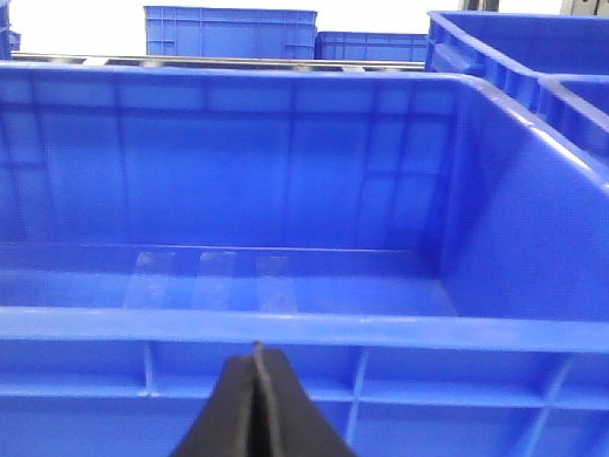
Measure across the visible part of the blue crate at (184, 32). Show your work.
Real span ≈ 35.8 cm
Edges: (147, 30), (314, 35)
Span in the image = √((314 - 147)² + (35 - 30)²) = 167 px
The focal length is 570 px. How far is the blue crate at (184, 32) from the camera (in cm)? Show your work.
Distance from the camera = focal length × real span / span in the image = 570 × 35.8 / 167 = 122.2 cm
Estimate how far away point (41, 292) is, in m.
0.44
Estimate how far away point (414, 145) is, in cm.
45.2
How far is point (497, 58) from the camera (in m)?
0.50
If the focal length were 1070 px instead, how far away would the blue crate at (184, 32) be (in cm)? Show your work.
Distance from the camera = focal length × real span / span in the image = 1070 × 35.8 / 167 = 229.4 cm
